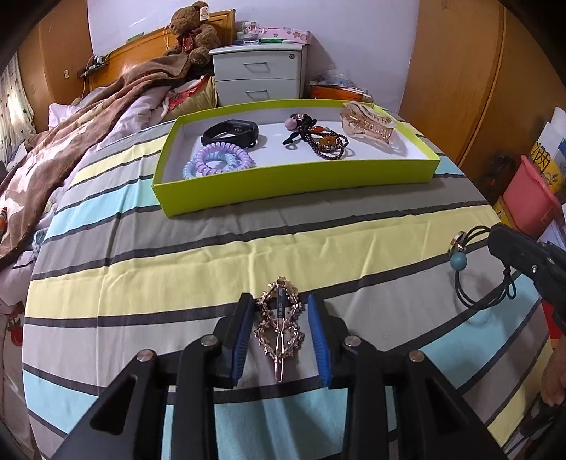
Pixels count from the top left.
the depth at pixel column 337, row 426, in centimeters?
Its depth is about 8.4 cm.
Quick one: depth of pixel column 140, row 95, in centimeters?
Pixel column 140, row 95 sits about 52.1 cm away.
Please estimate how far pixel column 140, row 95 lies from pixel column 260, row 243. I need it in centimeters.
roughly 80.7 cm
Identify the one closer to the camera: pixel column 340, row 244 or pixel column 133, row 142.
It's pixel column 340, row 244.
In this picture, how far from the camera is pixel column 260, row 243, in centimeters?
15.1 cm or so.
